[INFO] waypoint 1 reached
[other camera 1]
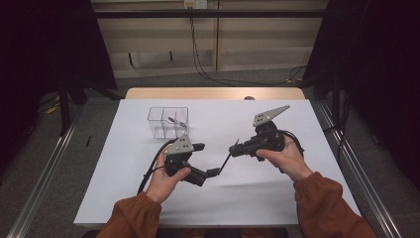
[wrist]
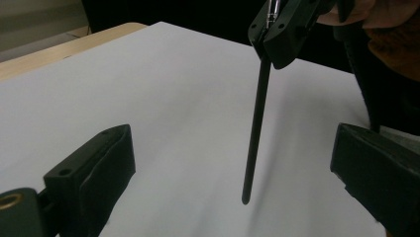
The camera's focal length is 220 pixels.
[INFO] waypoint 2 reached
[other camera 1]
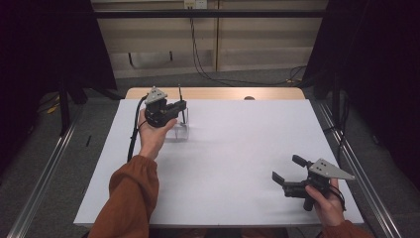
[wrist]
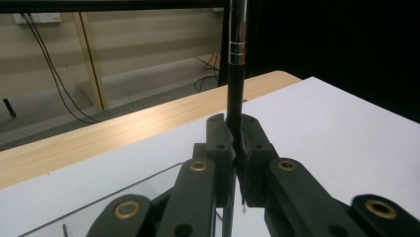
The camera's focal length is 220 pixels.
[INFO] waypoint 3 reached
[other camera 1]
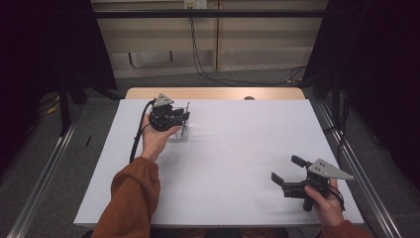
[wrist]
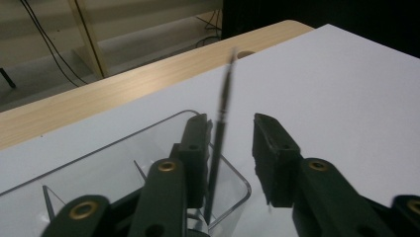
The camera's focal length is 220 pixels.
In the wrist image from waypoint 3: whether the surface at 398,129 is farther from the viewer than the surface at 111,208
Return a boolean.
True

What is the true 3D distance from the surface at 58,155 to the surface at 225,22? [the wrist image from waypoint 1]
Roughly 37.2 in in a straight line.

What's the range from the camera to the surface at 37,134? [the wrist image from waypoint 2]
Looks like 48.4 in.

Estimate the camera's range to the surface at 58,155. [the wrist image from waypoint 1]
The depth is 8.7 in.

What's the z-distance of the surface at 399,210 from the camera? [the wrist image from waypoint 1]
Roughly 2.4 in from the viewpoint.

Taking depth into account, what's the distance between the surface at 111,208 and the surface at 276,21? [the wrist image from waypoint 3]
Best guess: 55.3 in.

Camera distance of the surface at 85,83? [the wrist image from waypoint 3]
Around 53.5 in.

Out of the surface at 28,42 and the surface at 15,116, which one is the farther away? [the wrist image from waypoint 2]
Probably the surface at 15,116.

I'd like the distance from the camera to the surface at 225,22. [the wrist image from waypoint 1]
It's 39.3 in away.

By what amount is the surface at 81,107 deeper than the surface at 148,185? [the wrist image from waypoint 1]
3.0 in.

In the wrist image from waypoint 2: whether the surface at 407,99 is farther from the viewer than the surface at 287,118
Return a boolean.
True

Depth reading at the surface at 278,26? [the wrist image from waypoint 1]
Depth: 4.4 in.

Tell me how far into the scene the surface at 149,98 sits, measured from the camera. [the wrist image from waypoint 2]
Roughly 63.8 in from the viewpoint.

